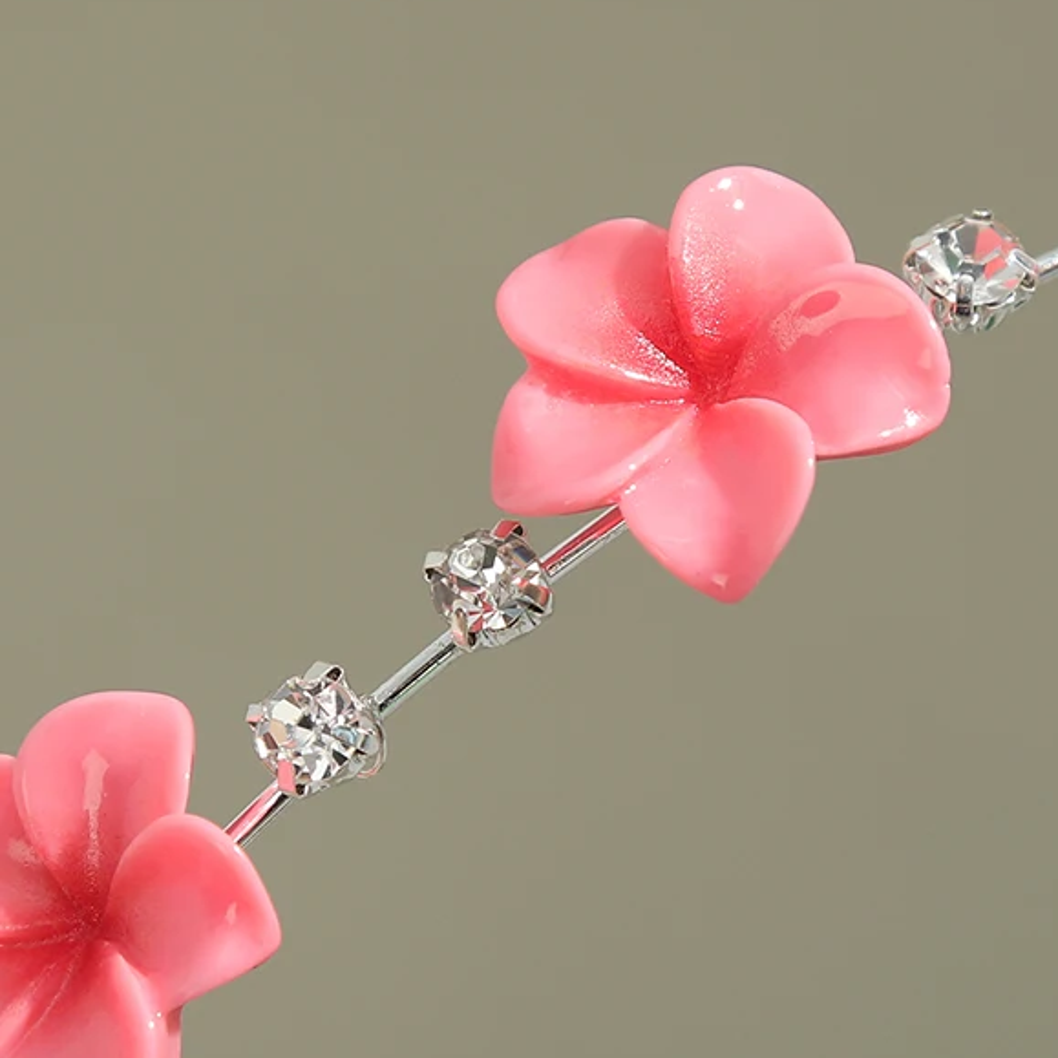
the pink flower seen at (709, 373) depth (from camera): 0.147 m.
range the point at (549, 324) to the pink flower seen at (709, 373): 0.007 m.
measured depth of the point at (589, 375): 0.145 m.
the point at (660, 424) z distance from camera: 0.145 m.
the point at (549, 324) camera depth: 0.146 m.
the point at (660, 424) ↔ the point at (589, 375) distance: 0.004 m.
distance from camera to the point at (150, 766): 0.144 m.
